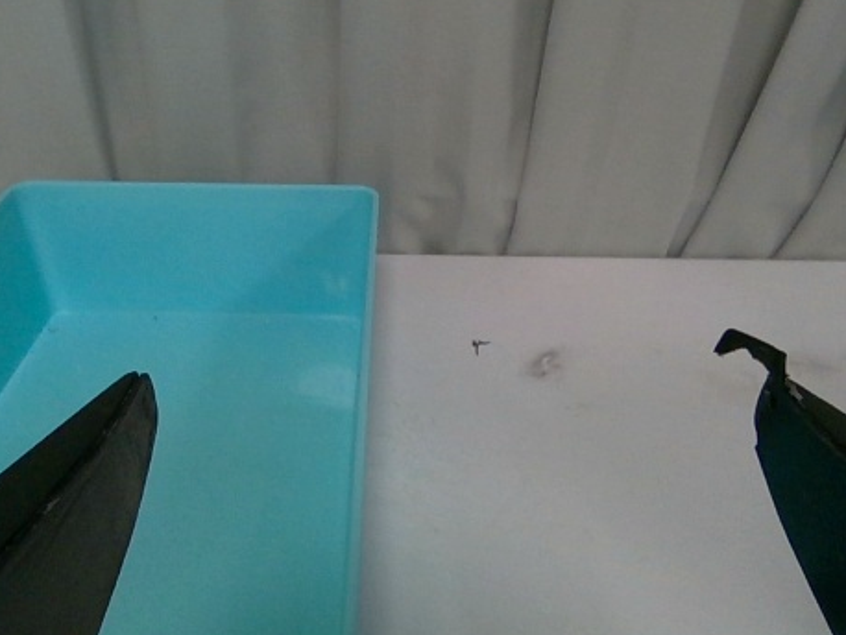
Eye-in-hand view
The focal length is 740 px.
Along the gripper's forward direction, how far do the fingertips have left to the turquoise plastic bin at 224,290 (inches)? 13.5
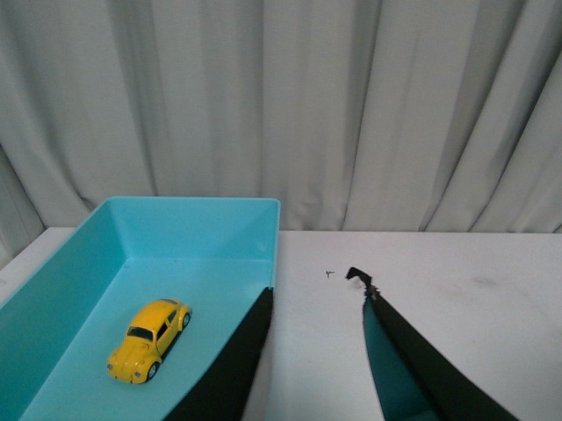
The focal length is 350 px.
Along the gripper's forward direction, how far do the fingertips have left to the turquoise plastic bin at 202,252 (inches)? 13.5
